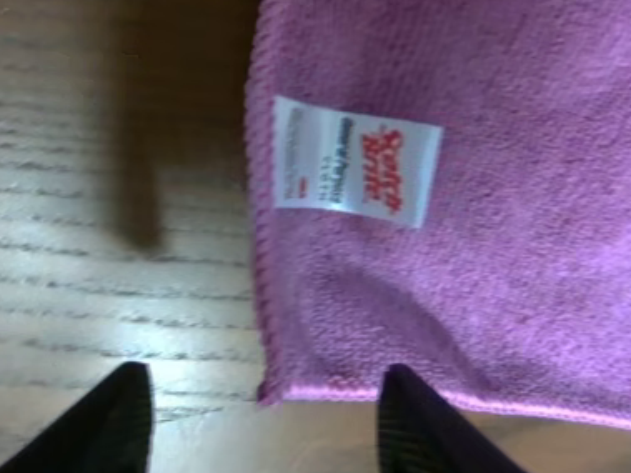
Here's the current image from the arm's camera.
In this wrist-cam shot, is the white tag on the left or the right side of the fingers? right
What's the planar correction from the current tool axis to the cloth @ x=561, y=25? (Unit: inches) right: 2.4 in and up: 2.2 in
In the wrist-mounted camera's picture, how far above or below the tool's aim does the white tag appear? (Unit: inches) up: 1.2 in
